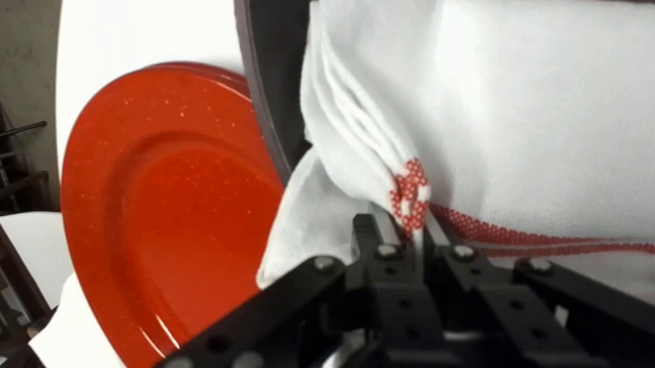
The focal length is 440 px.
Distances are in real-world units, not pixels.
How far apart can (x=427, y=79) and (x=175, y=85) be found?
136mm

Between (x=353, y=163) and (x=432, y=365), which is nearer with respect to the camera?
(x=432, y=365)

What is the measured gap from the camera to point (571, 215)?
0.488 ft

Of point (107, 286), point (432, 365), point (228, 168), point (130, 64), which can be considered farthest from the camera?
point (107, 286)

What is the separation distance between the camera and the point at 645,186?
0.143m

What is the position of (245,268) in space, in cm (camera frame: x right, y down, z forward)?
(-5.1, 5.2, 27.1)

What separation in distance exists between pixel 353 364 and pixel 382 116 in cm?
8.4

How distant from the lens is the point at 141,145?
10.58 inches

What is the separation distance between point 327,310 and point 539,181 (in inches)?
3.38

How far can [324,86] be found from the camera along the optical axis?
0.162m

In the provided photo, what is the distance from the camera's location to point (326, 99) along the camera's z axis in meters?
0.161

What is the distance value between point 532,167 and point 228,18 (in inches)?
6.60

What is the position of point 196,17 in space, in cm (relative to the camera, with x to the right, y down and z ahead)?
(-7.3, -9.3, 24.4)

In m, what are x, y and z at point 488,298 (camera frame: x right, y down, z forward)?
(0.037, 0.027, 0.103)

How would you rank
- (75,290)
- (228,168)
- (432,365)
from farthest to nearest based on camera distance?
(75,290) → (228,168) → (432,365)

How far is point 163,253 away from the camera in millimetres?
310

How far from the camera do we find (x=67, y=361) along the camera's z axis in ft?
1.340

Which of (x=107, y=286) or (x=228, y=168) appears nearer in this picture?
(x=228, y=168)

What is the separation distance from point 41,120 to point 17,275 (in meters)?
0.855

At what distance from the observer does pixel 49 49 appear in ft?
5.345

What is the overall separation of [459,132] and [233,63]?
13.8 centimetres

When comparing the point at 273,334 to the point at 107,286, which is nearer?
the point at 273,334

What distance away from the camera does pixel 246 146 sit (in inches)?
8.78
